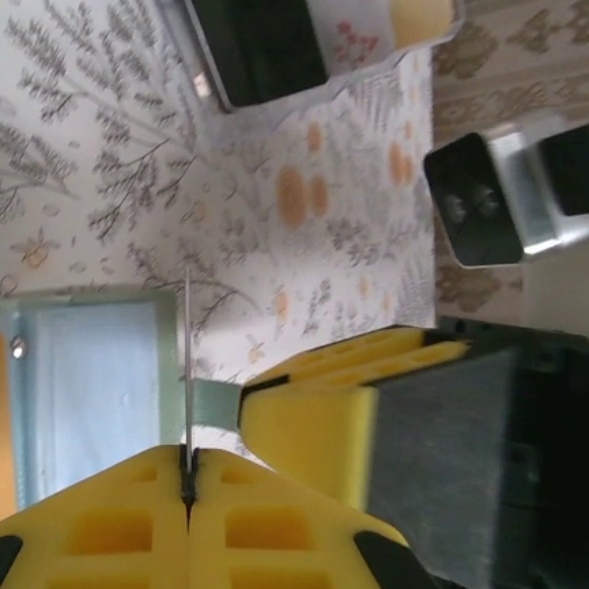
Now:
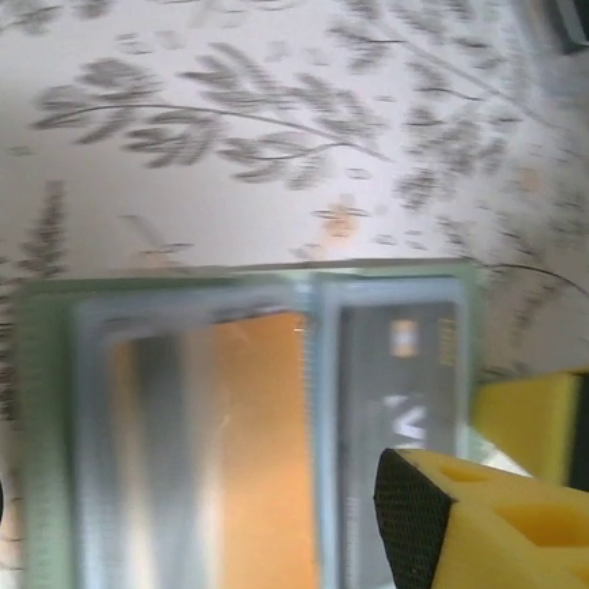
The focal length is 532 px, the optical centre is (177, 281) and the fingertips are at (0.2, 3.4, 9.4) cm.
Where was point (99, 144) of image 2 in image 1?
out of view
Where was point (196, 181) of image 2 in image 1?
out of view
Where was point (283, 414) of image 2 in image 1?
out of view
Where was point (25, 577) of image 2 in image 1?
out of view
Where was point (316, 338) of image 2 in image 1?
[21, 356]
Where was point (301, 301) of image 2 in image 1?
[4, 326]
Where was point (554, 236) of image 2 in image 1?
[221, 255]
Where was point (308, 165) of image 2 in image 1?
[0, 204]
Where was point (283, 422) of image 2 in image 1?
out of view
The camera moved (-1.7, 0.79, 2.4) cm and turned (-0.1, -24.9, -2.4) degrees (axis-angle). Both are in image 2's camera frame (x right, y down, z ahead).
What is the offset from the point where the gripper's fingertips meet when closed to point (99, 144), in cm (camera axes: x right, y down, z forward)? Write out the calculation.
Same point in image 1: out of view, so can't triangulate
Depth ≈ 12.8 cm
Right of the camera = (x - centre x) * depth / focal length = (99 - 177) * 12.8 / 532 = -1.9 cm
Down from the camera = (y - centre y) * depth / focal length = (144 - 281) * 12.8 / 532 = -3.3 cm
Offset = (right, down, depth) - fingertips = (-1.9, -3.3, 12.8) - (0.2, 3.4, 9.4) = (-2.1, -6.7, 3.4) cm
If I closed now, would that point be between the fingertips? no
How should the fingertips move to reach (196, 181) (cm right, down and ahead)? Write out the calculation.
Same point in image 1: out of view, so can't triangulate
Depth ≈ 14.0 cm
Right of the camera = (x - centre x) * depth / focal length = (196 - 177) * 14.0 / 532 = 0.5 cm
Down from the camera = (y - centre y) * depth / focal length = (181 - 281) * 14.0 / 532 = -2.6 cm
Offset = (right, down, depth) - fingertips = (0.5, -2.6, 14.0) - (0.2, 3.4, 9.4) = (0.3, -6.0, 4.6) cm
If I closed now, would that point be between the fingertips? no
